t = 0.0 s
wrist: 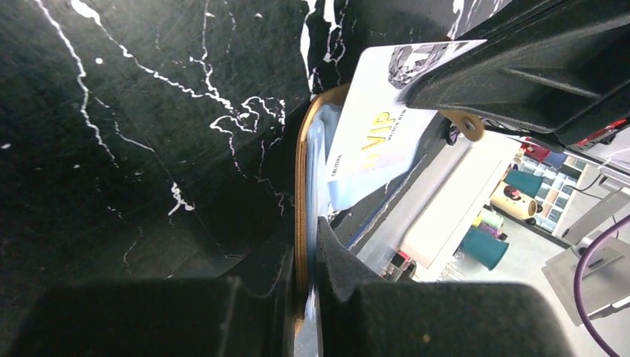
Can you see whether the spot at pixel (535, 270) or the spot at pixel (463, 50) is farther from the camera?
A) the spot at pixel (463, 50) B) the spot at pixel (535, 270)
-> B)
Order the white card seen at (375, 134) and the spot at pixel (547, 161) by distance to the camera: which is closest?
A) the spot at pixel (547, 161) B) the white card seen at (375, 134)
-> B)
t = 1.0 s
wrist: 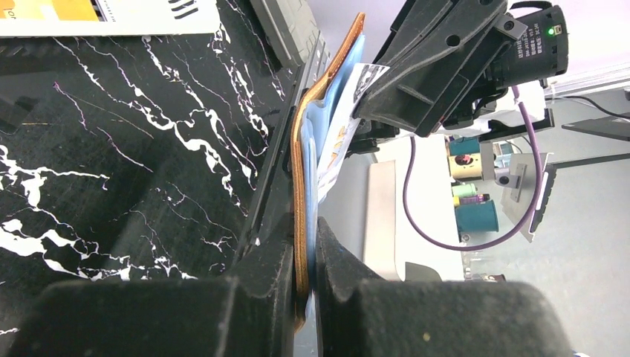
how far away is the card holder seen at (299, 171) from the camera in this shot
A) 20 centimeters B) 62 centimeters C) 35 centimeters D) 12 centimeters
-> D)
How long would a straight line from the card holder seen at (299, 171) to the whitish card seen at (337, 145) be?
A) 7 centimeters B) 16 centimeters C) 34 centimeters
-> A)
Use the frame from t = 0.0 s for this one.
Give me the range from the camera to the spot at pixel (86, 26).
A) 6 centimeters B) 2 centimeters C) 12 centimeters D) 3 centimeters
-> A)
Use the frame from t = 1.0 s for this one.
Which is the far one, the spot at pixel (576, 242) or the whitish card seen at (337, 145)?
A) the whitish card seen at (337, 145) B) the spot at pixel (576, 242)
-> B)
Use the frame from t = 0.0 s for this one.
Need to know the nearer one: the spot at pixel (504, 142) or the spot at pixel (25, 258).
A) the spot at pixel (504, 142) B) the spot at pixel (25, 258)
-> B)
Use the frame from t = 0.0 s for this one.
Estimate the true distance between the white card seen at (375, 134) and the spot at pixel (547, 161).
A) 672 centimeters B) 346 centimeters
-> B)
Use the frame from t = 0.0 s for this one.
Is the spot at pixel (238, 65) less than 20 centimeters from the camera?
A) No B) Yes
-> B)
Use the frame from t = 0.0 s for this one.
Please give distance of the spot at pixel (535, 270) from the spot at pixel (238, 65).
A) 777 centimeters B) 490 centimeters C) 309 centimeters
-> C)
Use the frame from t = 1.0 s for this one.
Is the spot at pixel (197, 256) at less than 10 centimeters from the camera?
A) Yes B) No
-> B)
